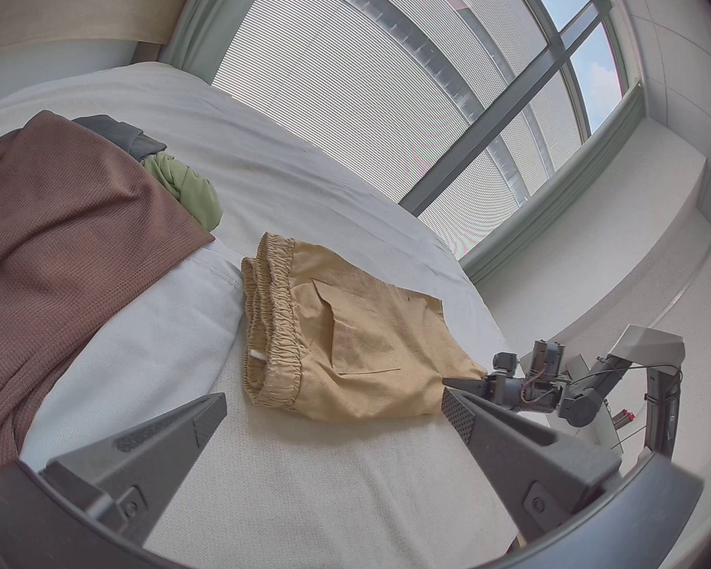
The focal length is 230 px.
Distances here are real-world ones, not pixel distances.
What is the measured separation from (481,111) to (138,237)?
175.2 centimetres

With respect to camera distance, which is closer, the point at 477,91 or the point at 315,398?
the point at 315,398

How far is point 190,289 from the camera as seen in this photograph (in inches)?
6.29

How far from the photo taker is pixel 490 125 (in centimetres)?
112.7

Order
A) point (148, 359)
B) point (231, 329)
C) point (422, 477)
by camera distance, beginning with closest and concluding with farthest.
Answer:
point (148, 359), point (231, 329), point (422, 477)

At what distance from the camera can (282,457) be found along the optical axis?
0.516 ft

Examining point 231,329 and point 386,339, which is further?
point 386,339

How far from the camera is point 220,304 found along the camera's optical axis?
18.1 cm

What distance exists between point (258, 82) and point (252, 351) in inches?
47.89

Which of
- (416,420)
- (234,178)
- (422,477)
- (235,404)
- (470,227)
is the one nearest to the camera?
(235,404)

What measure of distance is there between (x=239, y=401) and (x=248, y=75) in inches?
49.70

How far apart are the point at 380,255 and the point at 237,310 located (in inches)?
16.24

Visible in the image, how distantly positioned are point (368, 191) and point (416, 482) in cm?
103.3

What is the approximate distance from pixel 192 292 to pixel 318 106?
1.195 meters

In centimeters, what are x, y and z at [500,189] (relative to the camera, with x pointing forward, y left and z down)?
(148.0, -107.1, -67.7)

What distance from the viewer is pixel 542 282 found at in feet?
5.497

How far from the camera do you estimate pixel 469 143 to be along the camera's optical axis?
122.4 cm

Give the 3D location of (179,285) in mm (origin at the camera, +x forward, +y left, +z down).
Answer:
(152, 140, 1)

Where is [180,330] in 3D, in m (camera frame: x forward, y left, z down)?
(0.140, 0.128, 0.035)

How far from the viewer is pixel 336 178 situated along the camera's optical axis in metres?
0.789

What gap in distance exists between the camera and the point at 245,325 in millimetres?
211

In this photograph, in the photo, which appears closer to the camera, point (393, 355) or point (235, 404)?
point (235, 404)

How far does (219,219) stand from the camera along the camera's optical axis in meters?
0.237
